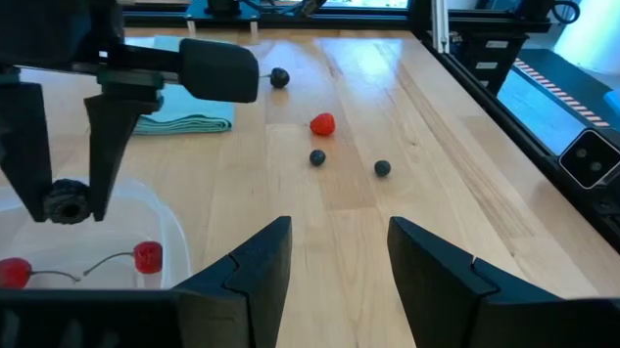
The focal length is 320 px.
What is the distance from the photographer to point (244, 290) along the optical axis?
2.38 inches

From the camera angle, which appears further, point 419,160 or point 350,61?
point 350,61

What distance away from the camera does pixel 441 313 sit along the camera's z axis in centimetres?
7.1

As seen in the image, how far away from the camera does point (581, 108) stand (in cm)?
217.7

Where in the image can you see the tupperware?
(168,228)

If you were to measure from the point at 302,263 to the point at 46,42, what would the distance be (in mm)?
184

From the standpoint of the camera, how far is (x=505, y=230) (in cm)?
26.0

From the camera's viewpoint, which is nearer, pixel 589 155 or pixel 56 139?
pixel 589 155

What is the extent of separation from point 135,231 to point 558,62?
11.886ft

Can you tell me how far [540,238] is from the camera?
25.6cm

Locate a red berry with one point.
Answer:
(322, 123)

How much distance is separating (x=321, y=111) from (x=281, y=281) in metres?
0.311

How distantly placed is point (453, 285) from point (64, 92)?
0.470m

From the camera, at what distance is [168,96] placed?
0.359 metres

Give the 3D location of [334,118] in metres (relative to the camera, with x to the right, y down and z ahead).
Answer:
(0.029, -0.065, 0.372)

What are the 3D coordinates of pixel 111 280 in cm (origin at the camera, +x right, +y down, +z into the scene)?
(-12.9, 6.9, 20.4)

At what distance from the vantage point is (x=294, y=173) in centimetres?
30.0

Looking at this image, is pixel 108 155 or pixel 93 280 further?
pixel 93 280

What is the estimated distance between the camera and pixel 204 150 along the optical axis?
0.320m
